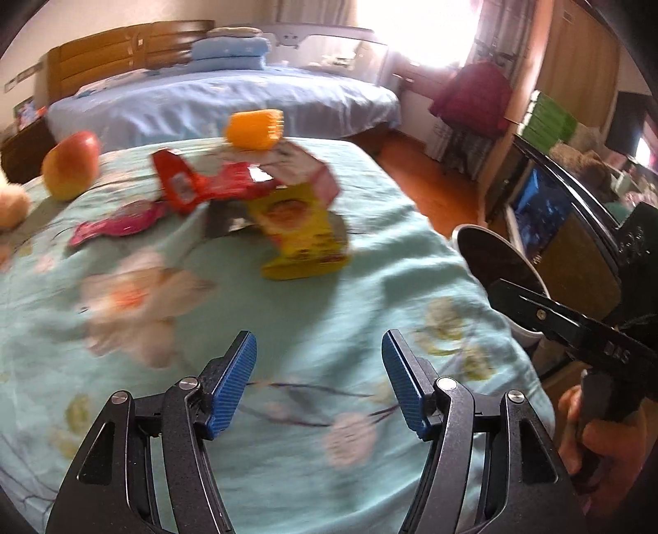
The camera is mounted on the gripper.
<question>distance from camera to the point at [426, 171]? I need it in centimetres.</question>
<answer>approximately 180.4 centimetres</answer>
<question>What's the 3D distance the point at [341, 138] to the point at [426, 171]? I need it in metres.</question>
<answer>approximately 1.110 metres</answer>
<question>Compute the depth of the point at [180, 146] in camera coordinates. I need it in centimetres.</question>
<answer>approximately 30.8 centimetres</answer>
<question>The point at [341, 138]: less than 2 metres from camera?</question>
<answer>yep</answer>
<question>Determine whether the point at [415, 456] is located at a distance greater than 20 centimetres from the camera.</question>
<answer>nope</answer>
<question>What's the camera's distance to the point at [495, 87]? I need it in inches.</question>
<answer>approximately 47.5 inches</answer>
